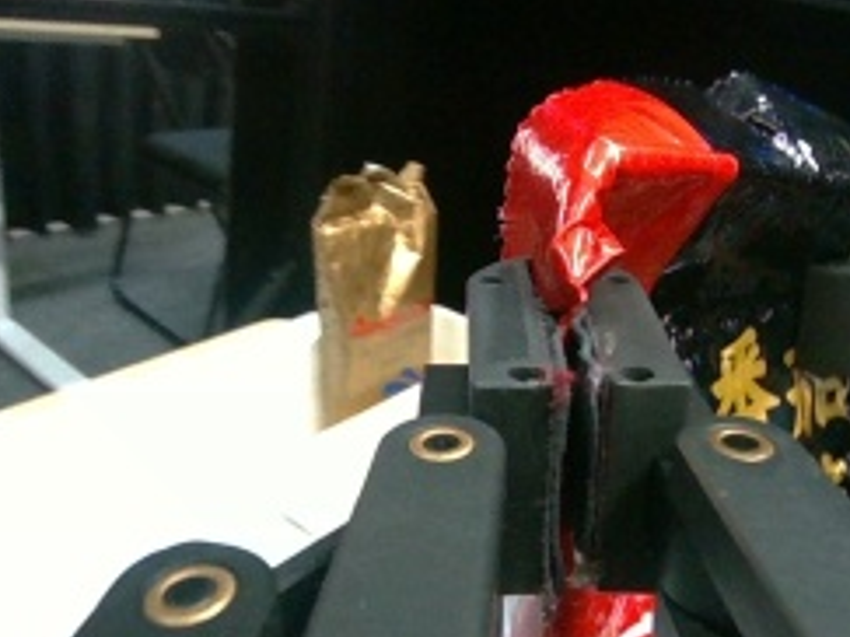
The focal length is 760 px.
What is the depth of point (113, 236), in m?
2.373
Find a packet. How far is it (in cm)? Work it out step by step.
Location: (376, 211)
Edge pixels: (371, 167), (381, 402)
Apparent span = sqrt((381 - 371)^2 + (402 - 167)^2) = 235 px
Physical span: about 13.3 cm
Distance from the camera = focal length * physical span / apparent span = 760 * 13.3 / 235 = 43.0 cm
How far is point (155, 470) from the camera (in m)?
0.436
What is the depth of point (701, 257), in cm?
13.5
